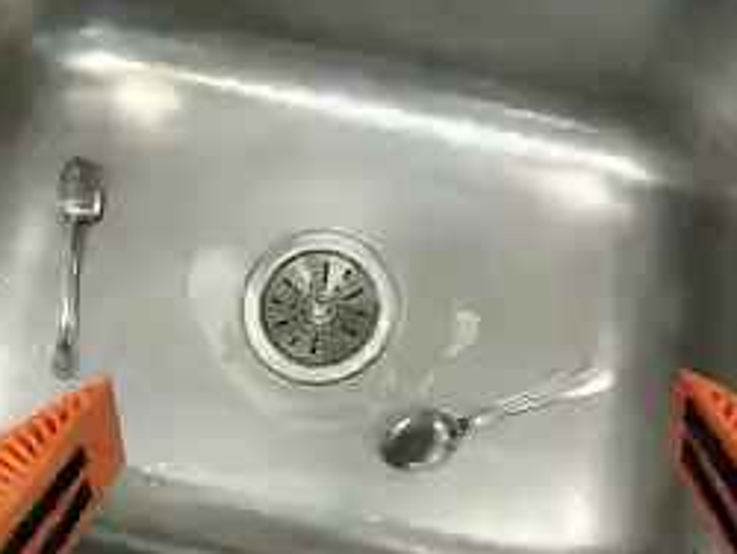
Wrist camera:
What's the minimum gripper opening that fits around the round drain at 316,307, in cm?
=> approximately 11.1 cm
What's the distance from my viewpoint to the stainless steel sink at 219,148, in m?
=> approximately 0.534 m
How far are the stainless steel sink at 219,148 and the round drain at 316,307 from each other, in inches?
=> approximately 5.6 in
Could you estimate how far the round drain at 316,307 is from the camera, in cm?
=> approximately 51.4 cm
